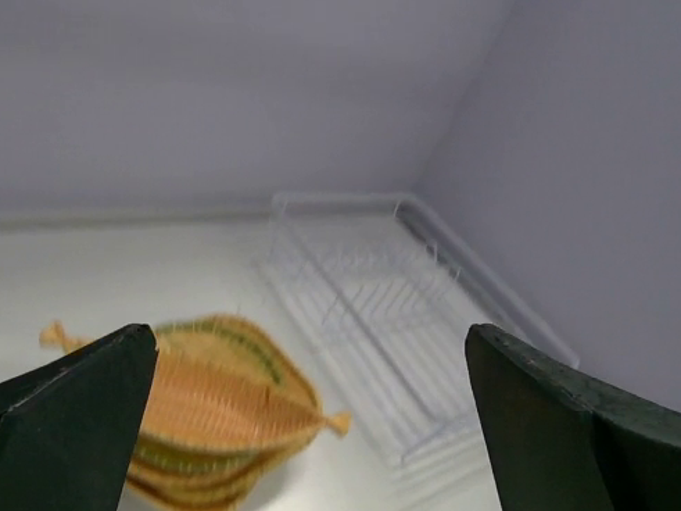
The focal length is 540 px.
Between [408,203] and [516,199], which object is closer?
[516,199]

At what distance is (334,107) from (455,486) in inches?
23.67

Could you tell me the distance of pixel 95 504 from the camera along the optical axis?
109mm

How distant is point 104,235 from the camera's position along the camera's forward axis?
2.468ft

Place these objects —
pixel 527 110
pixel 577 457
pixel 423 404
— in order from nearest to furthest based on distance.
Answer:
pixel 577 457
pixel 423 404
pixel 527 110

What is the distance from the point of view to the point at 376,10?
812 millimetres

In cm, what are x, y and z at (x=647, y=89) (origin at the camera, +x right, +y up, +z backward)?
(44.7, 24.1, -80.2)

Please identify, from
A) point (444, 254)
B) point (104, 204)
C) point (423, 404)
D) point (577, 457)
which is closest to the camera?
point (577, 457)

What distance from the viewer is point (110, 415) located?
0.384 feet

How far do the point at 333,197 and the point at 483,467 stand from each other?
1.831 feet

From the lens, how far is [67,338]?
0.488m

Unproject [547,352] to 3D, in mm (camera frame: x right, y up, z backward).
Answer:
(361, -169, -948)

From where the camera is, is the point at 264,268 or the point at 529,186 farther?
the point at 529,186

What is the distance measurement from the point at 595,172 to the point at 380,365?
1.520ft

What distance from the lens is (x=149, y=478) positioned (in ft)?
1.483

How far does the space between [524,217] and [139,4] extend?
693 mm

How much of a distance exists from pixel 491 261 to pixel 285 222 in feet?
1.311

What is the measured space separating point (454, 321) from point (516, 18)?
1.755 feet

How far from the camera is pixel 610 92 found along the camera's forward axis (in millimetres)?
842

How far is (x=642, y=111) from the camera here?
80.9 cm

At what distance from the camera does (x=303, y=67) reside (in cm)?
81.2

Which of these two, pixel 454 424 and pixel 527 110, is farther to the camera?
pixel 527 110

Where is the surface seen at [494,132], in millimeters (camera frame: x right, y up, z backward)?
(282, 225, -1007)
